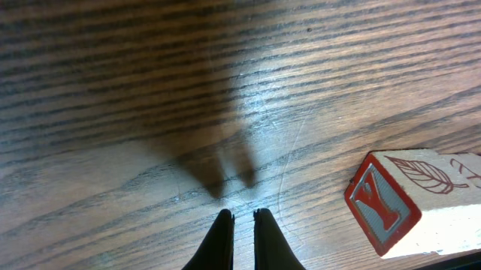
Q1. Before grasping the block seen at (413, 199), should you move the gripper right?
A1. Yes

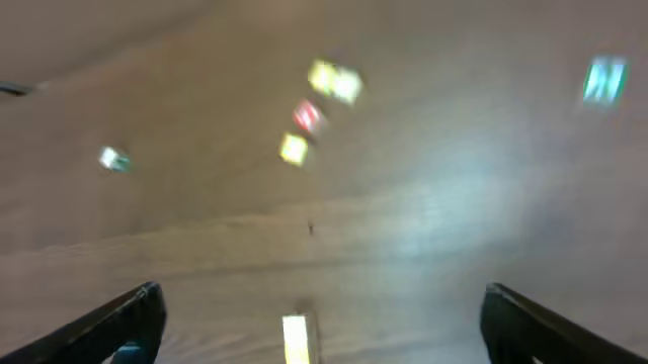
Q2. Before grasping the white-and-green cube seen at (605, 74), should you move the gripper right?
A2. Yes

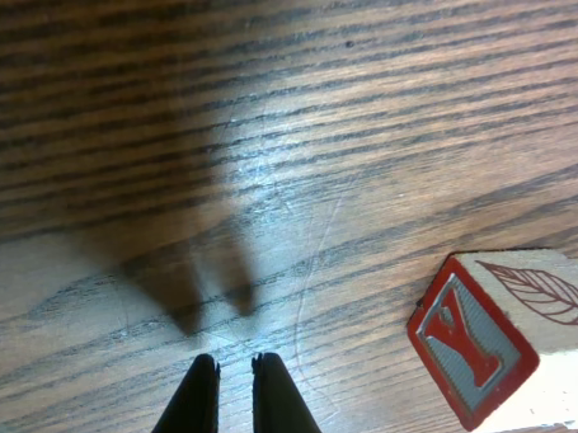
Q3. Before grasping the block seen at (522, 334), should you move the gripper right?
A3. Yes

